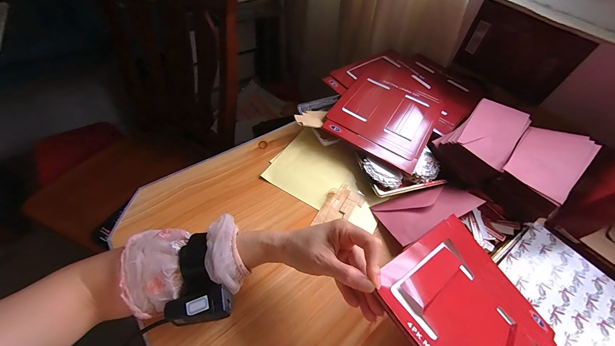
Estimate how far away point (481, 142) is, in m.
0.50
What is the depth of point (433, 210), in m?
0.46
